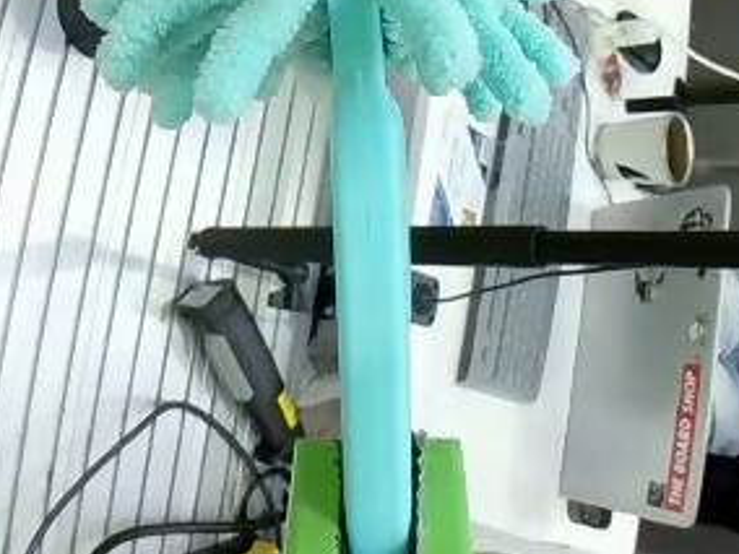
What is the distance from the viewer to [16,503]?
664mm

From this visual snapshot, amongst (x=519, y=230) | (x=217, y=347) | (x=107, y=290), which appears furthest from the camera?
(x=217, y=347)

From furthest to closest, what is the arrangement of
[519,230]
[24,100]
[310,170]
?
1. [310,170]
2. [24,100]
3. [519,230]

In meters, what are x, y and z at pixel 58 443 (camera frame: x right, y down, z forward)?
(-0.238, 0.130, 0.691)

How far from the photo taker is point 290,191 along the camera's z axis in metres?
0.866

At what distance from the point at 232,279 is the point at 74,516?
0.773ft

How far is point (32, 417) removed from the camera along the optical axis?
0.673 meters

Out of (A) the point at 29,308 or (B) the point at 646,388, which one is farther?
(B) the point at 646,388

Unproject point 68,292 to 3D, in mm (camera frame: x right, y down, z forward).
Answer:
(-230, 13, 698)

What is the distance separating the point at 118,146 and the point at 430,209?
290mm

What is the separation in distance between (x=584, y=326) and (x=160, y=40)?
955mm

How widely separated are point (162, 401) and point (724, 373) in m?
1.106

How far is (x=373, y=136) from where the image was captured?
0.420 feet

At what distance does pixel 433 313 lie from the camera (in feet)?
2.796

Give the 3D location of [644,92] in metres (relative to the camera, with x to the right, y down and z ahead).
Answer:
(0.362, -0.239, 1.186)

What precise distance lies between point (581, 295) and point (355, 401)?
0.959 m

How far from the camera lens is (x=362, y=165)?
12.7cm

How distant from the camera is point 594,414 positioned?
40.22 inches

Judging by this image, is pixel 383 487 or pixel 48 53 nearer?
pixel 383 487

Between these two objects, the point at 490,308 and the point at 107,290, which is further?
the point at 490,308

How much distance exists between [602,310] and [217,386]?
1.479ft

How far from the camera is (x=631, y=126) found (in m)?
1.078

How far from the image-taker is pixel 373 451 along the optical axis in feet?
0.414
